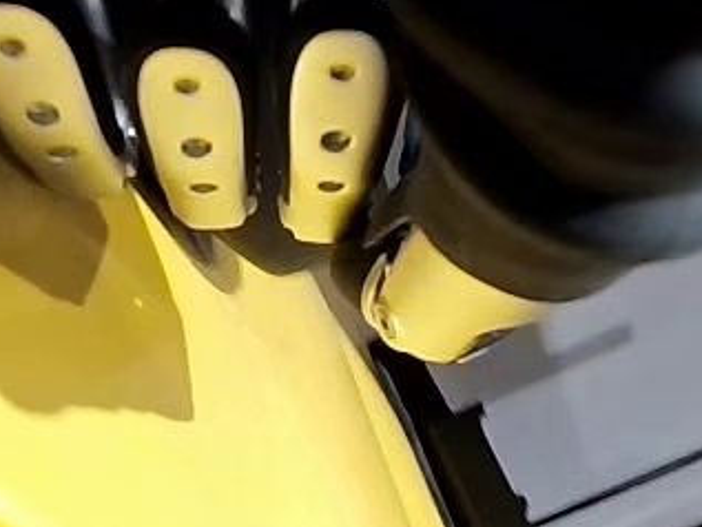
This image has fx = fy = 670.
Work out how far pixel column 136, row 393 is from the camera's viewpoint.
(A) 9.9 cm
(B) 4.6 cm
A
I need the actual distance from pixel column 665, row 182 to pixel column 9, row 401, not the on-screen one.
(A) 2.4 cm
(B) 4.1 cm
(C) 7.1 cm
C
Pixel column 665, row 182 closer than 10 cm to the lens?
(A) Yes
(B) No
A
